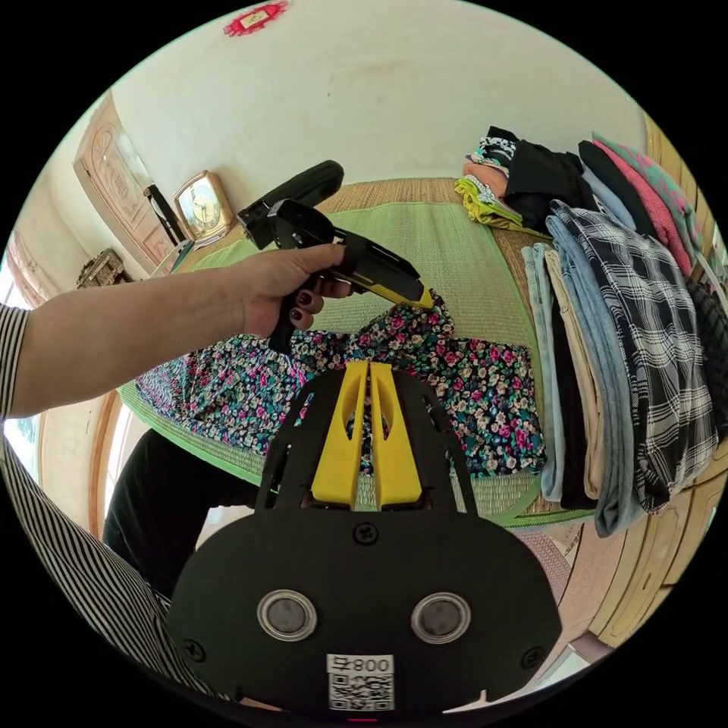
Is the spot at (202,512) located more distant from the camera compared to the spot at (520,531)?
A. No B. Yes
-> B.
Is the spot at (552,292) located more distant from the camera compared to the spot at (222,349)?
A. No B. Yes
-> A.
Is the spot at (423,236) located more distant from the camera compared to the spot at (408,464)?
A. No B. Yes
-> B.
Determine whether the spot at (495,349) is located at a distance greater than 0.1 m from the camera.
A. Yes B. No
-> A.
